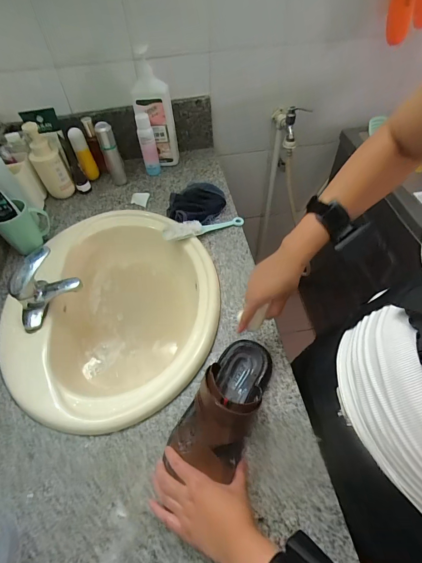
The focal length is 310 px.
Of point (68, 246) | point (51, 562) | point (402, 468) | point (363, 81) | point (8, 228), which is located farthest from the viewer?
point (363, 81)

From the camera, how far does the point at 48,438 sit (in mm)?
506

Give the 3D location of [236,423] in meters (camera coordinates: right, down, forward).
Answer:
(0.036, 0.202, 0.438)

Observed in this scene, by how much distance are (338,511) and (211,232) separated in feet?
1.901

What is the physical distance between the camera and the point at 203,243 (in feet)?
2.451

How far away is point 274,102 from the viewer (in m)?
0.954

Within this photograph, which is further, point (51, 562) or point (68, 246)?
point (68, 246)

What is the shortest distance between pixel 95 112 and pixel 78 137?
90mm

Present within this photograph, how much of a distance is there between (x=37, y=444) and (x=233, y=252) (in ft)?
1.719

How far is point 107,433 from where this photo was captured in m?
0.505

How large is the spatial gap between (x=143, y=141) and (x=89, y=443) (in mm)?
727

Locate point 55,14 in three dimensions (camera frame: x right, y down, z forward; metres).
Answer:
(-0.344, -0.592, 0.681)

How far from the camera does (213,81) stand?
918 mm

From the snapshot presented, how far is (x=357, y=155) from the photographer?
41.4 cm

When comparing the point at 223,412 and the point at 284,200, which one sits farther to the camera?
the point at 284,200

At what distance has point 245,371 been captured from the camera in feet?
1.714

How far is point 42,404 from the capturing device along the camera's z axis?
53.3 cm

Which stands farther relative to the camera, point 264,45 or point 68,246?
point 264,45

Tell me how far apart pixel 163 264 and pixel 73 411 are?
0.378 metres

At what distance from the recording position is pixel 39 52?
0.731m

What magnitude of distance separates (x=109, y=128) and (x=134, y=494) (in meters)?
0.781

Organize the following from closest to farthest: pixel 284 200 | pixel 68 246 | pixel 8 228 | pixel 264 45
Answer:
pixel 8 228, pixel 68 246, pixel 264 45, pixel 284 200

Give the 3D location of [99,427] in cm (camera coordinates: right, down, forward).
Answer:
(-18.3, 24.1, 50.5)
